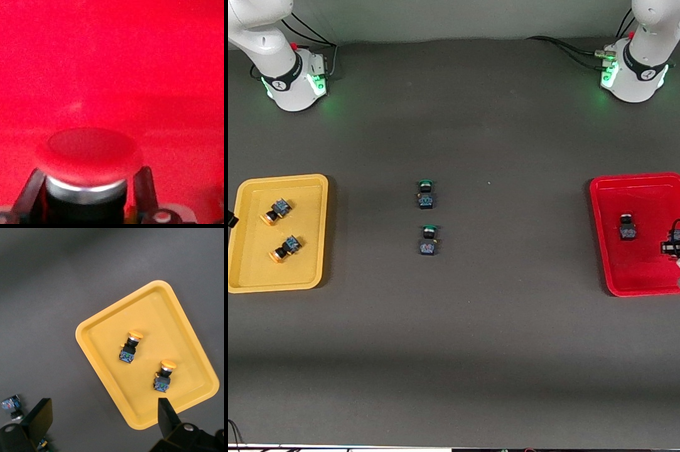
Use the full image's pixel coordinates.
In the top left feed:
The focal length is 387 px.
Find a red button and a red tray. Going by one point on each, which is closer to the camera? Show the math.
Red button: pixel (93, 156), depth ≈ 13.9 cm
Red tray: pixel (193, 37), depth ≈ 19.5 cm
Compare the depths: 13.9 < 19.5
Answer: red button
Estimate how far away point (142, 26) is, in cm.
19.4
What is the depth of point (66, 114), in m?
0.213
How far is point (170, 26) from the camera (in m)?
0.193
